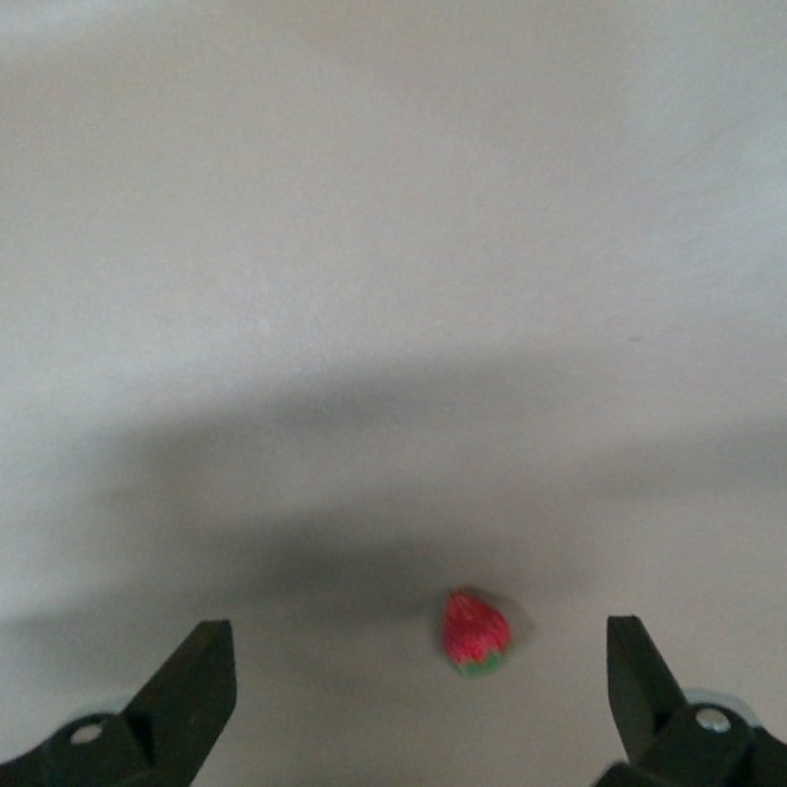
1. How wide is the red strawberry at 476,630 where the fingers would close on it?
Looks like 3.2 cm.
